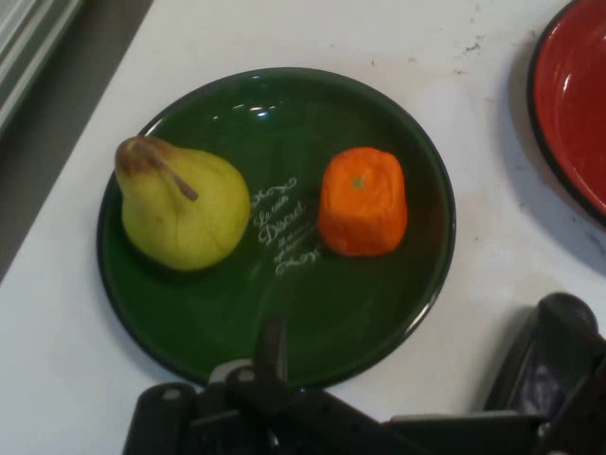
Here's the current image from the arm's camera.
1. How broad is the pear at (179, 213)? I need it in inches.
Approximately 3.0 inches
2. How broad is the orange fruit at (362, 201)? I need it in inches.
Approximately 2.1 inches
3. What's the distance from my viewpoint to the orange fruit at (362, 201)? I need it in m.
Approximately 0.337 meters
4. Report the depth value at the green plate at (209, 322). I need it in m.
Approximately 0.362 meters
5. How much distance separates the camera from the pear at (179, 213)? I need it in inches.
Approximately 12.6 inches
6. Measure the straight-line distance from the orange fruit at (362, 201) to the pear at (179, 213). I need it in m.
Approximately 0.106 meters
